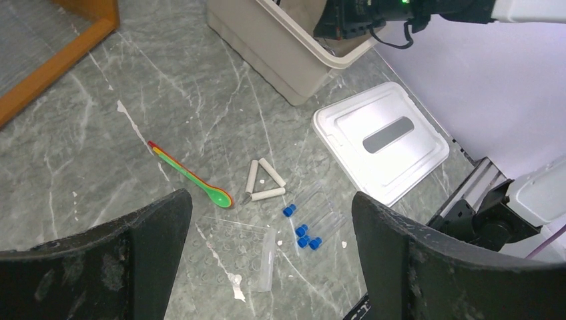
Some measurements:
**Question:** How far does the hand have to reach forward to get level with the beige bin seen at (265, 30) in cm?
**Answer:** 35.7 centimeters

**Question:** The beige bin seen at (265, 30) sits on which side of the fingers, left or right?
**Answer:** left

